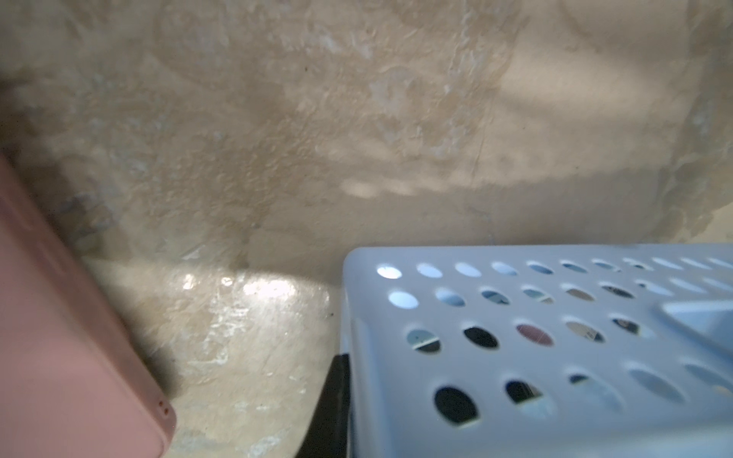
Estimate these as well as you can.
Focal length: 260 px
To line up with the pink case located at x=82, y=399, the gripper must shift left.
